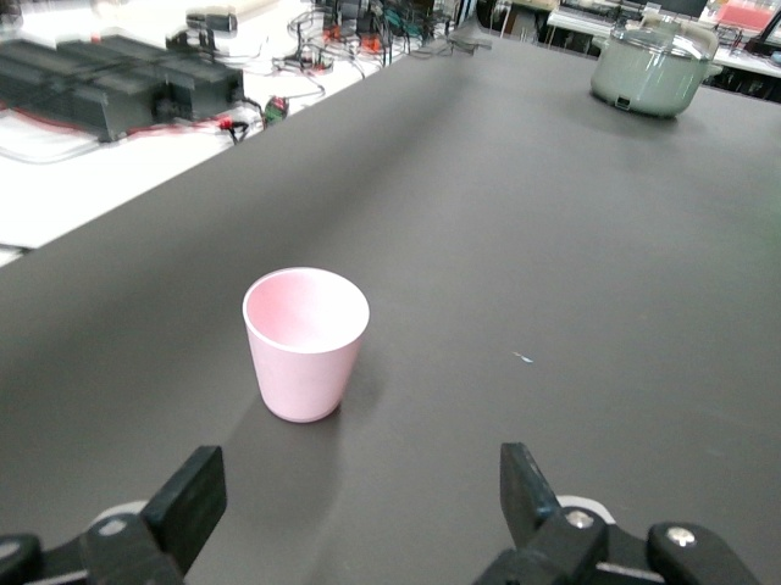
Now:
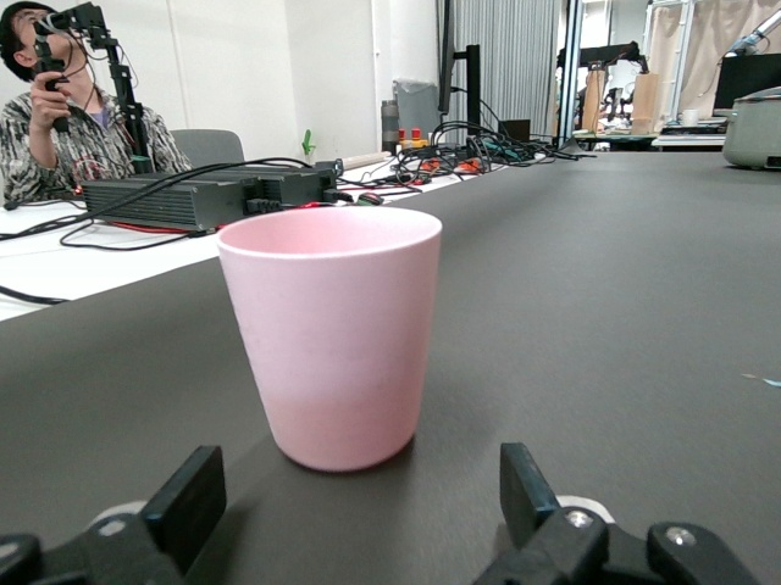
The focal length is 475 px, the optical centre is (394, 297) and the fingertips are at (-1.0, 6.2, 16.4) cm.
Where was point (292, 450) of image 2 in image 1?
[276, 407]
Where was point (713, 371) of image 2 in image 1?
[501, 350]
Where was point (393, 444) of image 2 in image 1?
[332, 405]
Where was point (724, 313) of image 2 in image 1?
[523, 300]
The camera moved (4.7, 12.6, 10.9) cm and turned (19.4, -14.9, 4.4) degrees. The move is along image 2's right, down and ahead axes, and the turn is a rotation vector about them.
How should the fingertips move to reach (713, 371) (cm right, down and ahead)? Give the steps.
In image 1: (501, 350)
Lens distortion: small
Without the rotation = (501, 350) rotated by (-19.4, 14.9, -4.4) degrees = (676, 527)
Parallax in y = 527 − 371 = 156 px
Pixels from centre = 527 − 297 = 230 px
Depth = (focal length × move down − pixels from centre × move ahead) / parallax = (475 × 12.6 − 230 × 10.9) / 156 = (5985 − 2507) / 156 = 3478 / 156 = 22.3 cm
Right of the camera ≈ 15.2 cm
Down from the camera ≈ 3.5 cm
From the fingertips = (right, down, depth) − fingertips = (15.2, 3.5, 22.3) − (-1.0, 6.2, 16.4) = (16.2, -2.7, 5.9) cm
Between the fingers? no
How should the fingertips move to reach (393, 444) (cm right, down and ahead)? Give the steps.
In image 1: (332, 405)
Lens distortion: small
Without the rotation = (332, 405) rotated by (-19.4, 14.9, -4.4) degrees = (474, 598)
Parallax in y = 598 − 444 = 154 px
Pixels from centre = 598 − 297 = 301 px
Depth = (focal length × move down − pixels from centre × move ahead) / parallax = (475 × 12.6 − 301 × 10.9) / 154 = (5985 − 3280.9) / 154 = 2704.1 / 154 = 17.6 cm
Right of the camera = (x − centre x) × depth / focal length = (393 − 394) × 17.6 / 475 = 0.0 cm
Down from the camera = (y − centre y) × depth / focal length = (444 − 297) × 17.6 / 475 = 5.4 cm
From the fingertips = (right, down, depth) − fingertips = (0.0, 5.4, 17.6) − (-1.0, 6.2, 16.4) = (1.0, -0.8, 1.2) cm
Between the fingers? maybe
